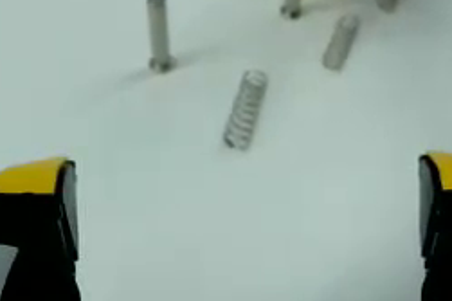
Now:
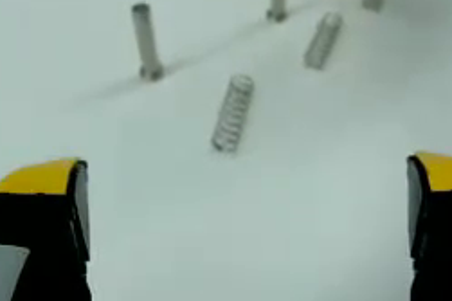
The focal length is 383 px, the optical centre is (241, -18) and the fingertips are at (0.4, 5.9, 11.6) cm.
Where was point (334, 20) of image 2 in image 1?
[351, 20]
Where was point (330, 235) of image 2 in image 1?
[340, 236]
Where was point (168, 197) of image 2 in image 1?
[174, 193]
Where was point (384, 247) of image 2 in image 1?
[389, 246]
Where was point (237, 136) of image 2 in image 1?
[250, 133]
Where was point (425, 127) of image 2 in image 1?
[441, 127]
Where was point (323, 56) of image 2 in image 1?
[340, 56]
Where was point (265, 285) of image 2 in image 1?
[272, 286]
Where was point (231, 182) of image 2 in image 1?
[239, 180]
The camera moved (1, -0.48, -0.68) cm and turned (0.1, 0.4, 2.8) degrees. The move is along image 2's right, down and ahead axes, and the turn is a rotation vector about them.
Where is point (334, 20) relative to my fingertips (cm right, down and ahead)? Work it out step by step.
In image 1: (351, 20)
Lens distortion: too large to triangulate
Estimated depth ≈ 29.5 cm
Right of the camera ≈ 7.3 cm
Down from the camera ≈ 3.0 cm
Offset = (right, down, depth) − fingertips = (7.3, 3.0, 29.5) − (0.4, 5.9, 11.6) = (6.9, -2.9, 17.9) cm
Between the fingers? no
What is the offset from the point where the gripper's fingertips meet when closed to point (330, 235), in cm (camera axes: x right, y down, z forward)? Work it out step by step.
In image 1: (340, 236)
Lens distortion: too large to triangulate
Estimated depth ≈ 16.3 cm
Right of the camera ≈ 4.6 cm
Down from the camera ≈ 13.1 cm
Offset = (right, down, depth) − fingertips = (4.6, 13.1, 16.3) − (0.4, 5.9, 11.6) = (4.2, 7.2, 4.7) cm
Between the fingers? no
